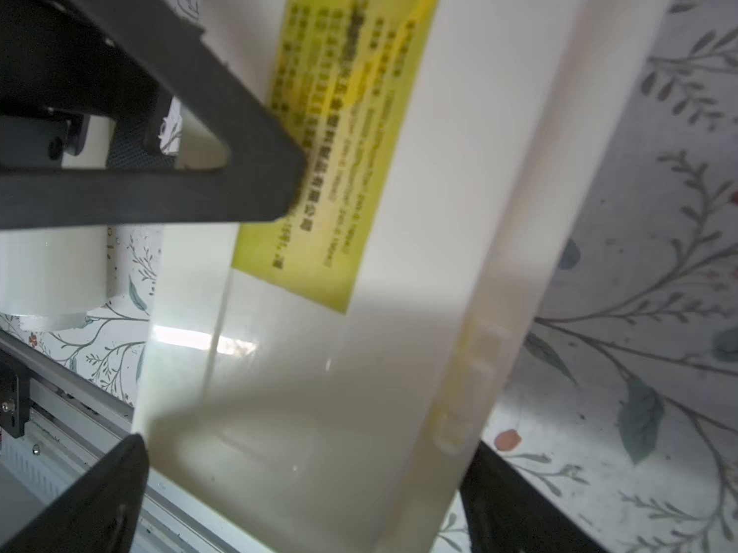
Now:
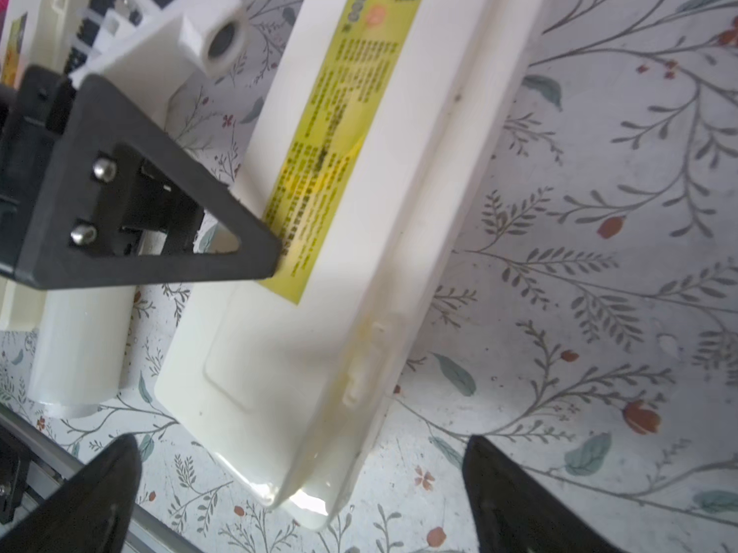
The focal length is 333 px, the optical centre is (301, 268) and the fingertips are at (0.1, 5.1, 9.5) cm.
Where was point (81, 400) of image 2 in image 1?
[62, 309]
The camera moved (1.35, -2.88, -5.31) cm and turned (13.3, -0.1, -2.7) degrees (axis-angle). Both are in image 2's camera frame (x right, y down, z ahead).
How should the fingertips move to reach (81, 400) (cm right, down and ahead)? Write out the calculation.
Same point in image 1: (62, 309)
Lens distortion: small
Corrected for the turn = (62, 309) rotated by (-13.3, 0.1, 2.7) degrees = (46, 379)
Disparity in x = 46 - 81 = -35 px
Pixels from centre = 46 - 301 = -255 px
Depth = (focal length × move right - pixels from centre × move ahead) / disparity = (333 × 1.35 - (-255) × (-5.31)) / (-35) = (449.55 - 1354.05) / (-35) = -904.5 / (-35) = 25.8 cm
Right of the camera ≈ -17.1 cm
Down from the camera ≈ 9.5 cm
From the fingertips = (right, down, depth) - fingertips = (-17.1, 9.5, 25.8) - (0.1, 5.1, 9.5) = (-17.2, 4.4, 16.3) cm
Between the fingers? no
